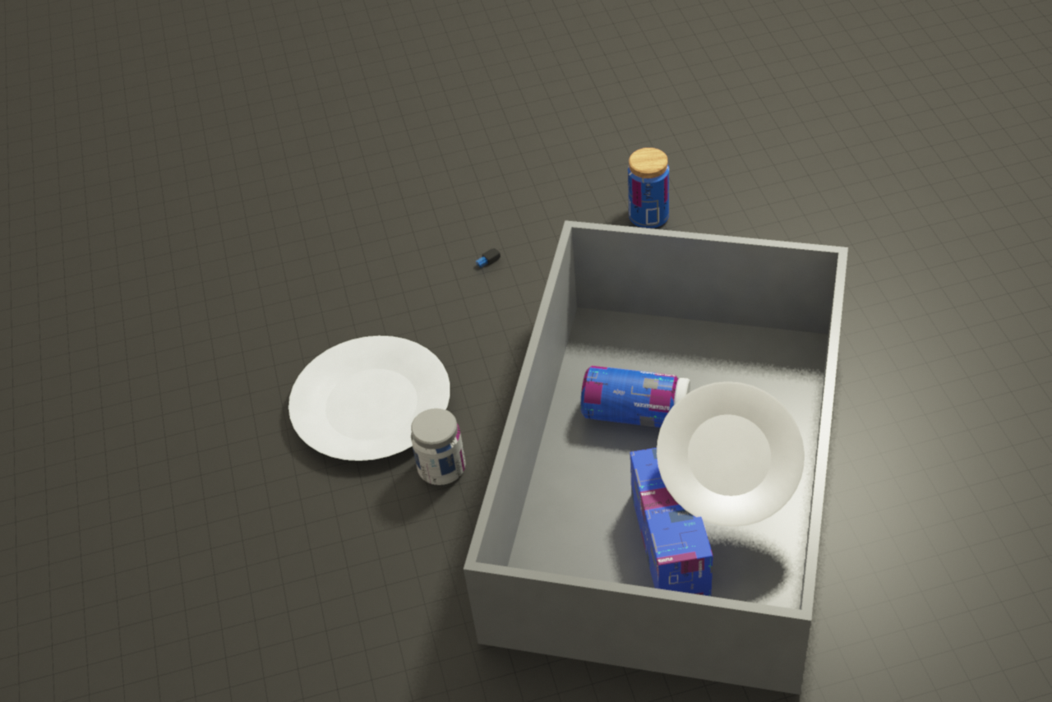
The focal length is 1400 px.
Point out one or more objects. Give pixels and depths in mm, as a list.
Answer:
- jar (437, 446): 1862 mm

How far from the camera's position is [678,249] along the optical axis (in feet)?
6.536

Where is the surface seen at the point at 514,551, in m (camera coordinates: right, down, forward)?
(-0.016, 0.264, 1.841)

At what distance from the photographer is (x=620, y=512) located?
6.135 ft

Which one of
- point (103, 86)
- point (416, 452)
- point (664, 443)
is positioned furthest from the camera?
point (103, 86)

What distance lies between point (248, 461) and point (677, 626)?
0.691m

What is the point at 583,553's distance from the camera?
1.831m

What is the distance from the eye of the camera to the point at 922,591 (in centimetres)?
175.9

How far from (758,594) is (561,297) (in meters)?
0.507

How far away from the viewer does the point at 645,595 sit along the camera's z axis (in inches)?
62.52

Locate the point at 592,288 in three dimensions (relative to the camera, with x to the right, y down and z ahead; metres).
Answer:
(0.100, -0.093, 2.091)

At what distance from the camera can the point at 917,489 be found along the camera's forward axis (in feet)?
6.110

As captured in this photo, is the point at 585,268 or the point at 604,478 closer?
the point at 604,478

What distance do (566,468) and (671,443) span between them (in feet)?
0.668

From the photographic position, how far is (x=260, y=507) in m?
1.924

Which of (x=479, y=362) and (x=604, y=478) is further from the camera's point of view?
(x=479, y=362)

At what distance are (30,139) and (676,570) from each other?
4.882 feet

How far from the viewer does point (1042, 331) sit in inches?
79.93
